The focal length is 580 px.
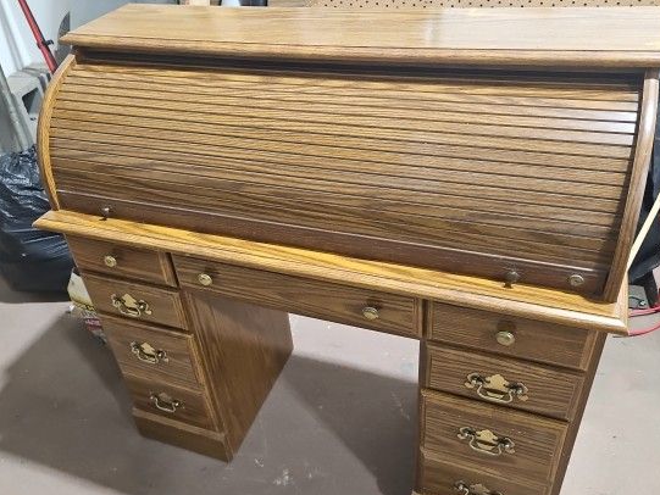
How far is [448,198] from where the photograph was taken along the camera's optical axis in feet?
3.53

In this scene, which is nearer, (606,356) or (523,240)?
(523,240)

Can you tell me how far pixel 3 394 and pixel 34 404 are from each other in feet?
0.51

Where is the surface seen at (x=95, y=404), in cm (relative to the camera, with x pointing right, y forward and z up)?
(-86, 208, -58)

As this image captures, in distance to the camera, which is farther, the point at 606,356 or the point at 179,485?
the point at 606,356

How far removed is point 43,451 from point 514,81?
1845 mm

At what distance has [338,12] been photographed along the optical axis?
4.68 feet

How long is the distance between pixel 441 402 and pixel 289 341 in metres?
1.02

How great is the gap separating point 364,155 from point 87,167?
670mm

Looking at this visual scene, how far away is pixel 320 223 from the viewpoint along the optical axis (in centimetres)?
119

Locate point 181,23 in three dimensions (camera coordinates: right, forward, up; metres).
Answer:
(-0.37, 1.43, 0.55)

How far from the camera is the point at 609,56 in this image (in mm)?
1005

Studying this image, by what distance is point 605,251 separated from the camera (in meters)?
1.01

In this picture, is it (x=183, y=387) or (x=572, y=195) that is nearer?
(x=572, y=195)

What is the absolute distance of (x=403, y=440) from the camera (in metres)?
1.91

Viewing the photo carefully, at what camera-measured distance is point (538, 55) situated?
3.40 feet

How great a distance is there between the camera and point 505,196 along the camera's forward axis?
1046 millimetres

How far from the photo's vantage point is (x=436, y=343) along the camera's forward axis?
1.24 metres

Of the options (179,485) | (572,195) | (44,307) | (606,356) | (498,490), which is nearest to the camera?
(572,195)

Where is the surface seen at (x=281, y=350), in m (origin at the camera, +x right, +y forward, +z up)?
(-0.19, 2.19, -0.39)

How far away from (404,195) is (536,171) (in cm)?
23

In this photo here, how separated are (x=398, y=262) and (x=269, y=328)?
39.3 inches

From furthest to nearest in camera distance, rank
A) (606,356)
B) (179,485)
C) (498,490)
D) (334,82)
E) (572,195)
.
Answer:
1. (606,356)
2. (179,485)
3. (498,490)
4. (334,82)
5. (572,195)
